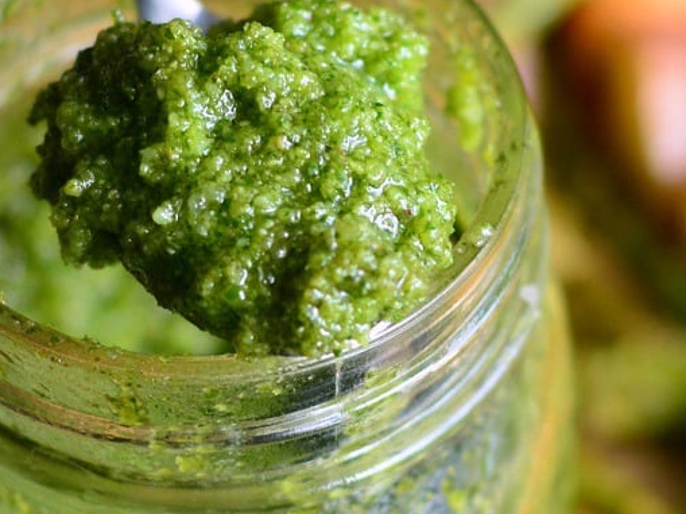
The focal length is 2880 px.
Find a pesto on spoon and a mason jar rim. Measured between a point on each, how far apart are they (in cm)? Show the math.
Pesto on spoon: pixel (252, 170), depth ≈ 29.5 cm
Mason jar rim: pixel (192, 371), depth ≈ 29.2 cm
Gap in the image plane ≈ 2.1 cm
Depth gap = 29.5 - 29.2 = 0.3 cm
Total distance = sqrt(gap in the image plane^2 + depth gap^2) = sqrt(2.1^2 + 0.3^2) = 2.1 cm
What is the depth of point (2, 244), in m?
0.36
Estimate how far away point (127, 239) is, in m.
0.30
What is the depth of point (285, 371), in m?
0.29
